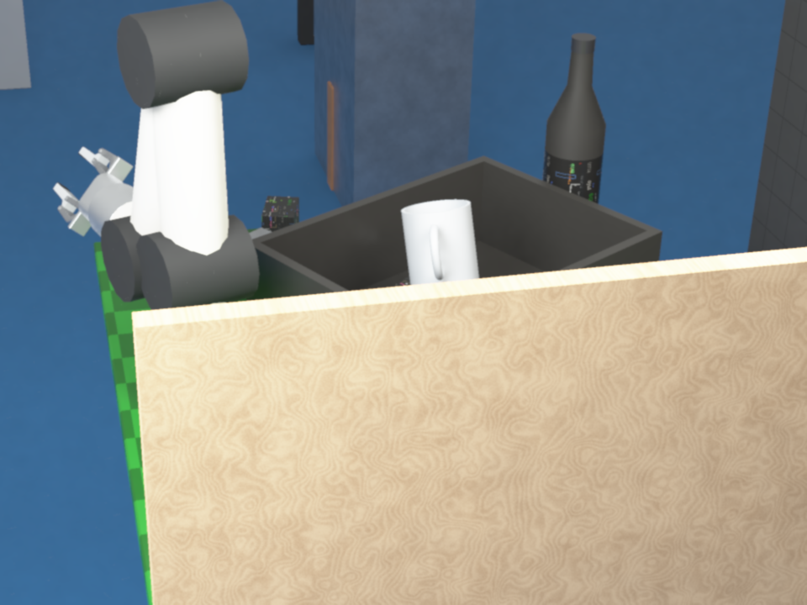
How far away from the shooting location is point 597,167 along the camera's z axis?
1920 millimetres

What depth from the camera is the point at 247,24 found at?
5.288 m

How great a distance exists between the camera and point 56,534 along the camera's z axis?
2.707 meters

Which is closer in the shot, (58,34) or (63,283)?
(63,283)

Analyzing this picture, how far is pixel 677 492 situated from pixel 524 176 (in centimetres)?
86.6

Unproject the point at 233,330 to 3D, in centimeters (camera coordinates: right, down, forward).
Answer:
(-10.9, 1.8, 95.9)

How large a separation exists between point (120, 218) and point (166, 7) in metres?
3.967

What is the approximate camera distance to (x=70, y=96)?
4633mm

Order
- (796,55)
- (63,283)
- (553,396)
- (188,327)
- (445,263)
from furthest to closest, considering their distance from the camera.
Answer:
1. (63,283)
2. (796,55)
3. (445,263)
4. (553,396)
5. (188,327)

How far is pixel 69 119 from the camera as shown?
4.463m

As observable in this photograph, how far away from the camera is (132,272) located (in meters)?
1.617

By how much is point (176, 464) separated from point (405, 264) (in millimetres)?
965

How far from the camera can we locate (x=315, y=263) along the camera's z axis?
5.967 ft

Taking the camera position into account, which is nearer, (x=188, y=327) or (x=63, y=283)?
(x=188, y=327)

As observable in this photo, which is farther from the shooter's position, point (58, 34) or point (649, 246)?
point (58, 34)

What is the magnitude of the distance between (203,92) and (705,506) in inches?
26.49

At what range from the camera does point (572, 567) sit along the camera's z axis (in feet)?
3.700

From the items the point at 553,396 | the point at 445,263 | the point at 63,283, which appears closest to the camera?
the point at 553,396

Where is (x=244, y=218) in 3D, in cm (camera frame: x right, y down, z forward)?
(-41.5, -21.8, 389.1)

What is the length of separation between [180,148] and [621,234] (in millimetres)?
589

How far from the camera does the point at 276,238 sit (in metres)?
1.757

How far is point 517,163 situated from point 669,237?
586 millimetres

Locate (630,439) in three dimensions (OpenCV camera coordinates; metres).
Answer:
(0.164, 0.100, 1.083)
